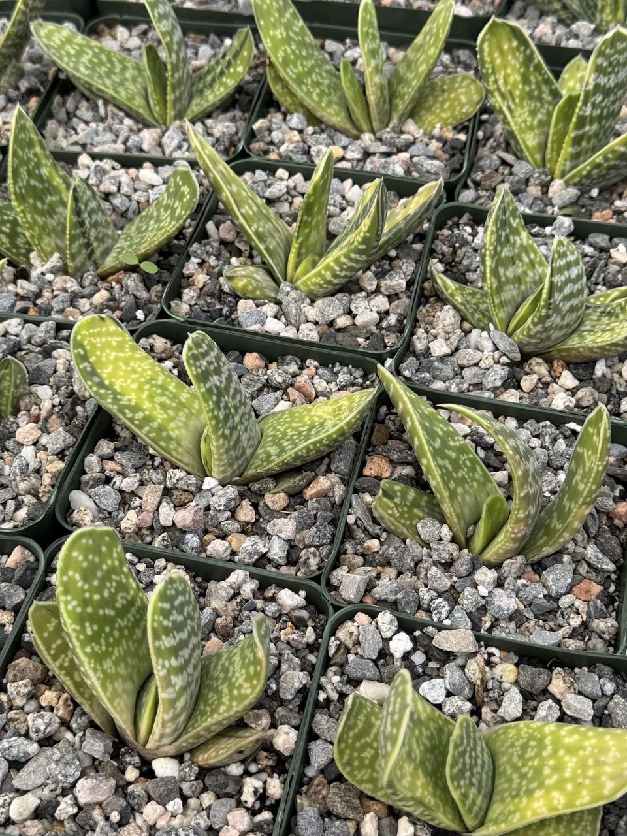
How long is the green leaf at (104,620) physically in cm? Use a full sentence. The physical length of the green leaf at (104,620) comes to roughly 5.5 cm.
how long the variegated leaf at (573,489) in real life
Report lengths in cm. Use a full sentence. The longest measurement of the variegated leaf at (573,489) is around 4.7 cm.
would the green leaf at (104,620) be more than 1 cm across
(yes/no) Yes
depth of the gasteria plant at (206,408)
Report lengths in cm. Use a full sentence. The distance from the camera to the gasteria plant at (206,408) is 38.2 cm.
